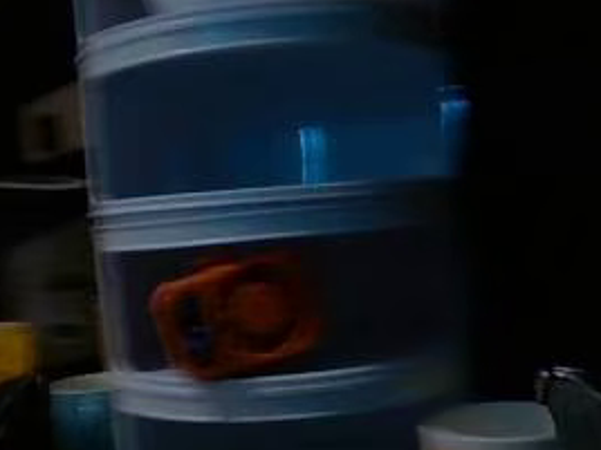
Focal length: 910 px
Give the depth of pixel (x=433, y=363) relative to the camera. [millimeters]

roughly 519 millimeters

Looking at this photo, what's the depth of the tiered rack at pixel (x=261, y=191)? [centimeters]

roughly 49.2 centimeters

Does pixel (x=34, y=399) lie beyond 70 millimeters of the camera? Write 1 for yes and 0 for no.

1

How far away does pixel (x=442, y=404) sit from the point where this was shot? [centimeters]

roughly 52.3 centimeters

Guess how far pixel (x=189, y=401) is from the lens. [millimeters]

roughly 502 millimeters

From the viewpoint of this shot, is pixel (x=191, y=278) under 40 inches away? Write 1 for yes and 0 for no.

1

